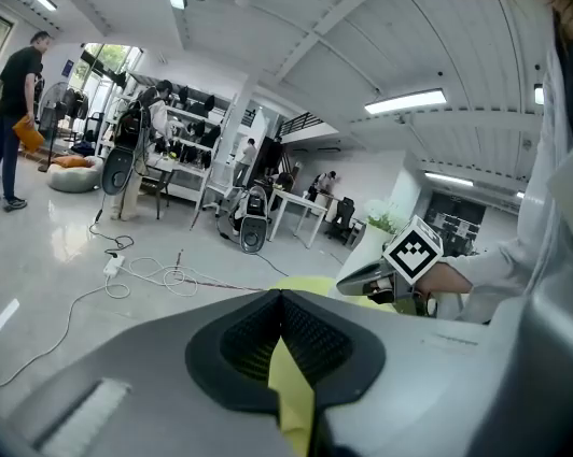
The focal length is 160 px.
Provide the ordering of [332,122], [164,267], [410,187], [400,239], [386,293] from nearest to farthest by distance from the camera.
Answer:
1. [400,239]
2. [386,293]
3. [164,267]
4. [332,122]
5. [410,187]

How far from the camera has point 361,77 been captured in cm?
173.2

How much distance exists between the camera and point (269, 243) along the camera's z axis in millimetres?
2356

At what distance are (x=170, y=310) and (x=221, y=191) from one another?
6.225ft

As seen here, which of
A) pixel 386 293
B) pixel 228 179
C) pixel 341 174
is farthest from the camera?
pixel 341 174

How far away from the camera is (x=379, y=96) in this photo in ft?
6.396

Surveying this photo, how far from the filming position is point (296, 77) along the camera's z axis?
88.58 inches

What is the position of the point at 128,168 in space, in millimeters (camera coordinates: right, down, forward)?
(-1473, -539, 1074)

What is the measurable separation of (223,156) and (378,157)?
3.777 metres

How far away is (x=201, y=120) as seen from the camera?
6.241 ft

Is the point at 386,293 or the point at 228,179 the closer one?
the point at 386,293

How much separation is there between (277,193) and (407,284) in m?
2.345

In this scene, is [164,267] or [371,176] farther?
[371,176]

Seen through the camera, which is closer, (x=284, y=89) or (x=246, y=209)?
(x=246, y=209)

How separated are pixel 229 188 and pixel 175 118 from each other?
4.962ft

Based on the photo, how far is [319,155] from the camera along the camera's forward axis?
5383 millimetres

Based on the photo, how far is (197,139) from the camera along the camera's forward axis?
2093 mm

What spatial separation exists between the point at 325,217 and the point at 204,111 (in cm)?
396.5

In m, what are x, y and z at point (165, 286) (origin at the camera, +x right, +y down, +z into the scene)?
(-0.809, 0.409, 0.916)

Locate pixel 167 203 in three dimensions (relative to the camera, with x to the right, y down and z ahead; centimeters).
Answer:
(-173.4, -33.9, 201.7)

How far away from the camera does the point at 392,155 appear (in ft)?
11.286

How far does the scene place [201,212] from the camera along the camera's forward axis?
7.870 ft

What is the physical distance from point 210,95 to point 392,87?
2693 millimetres
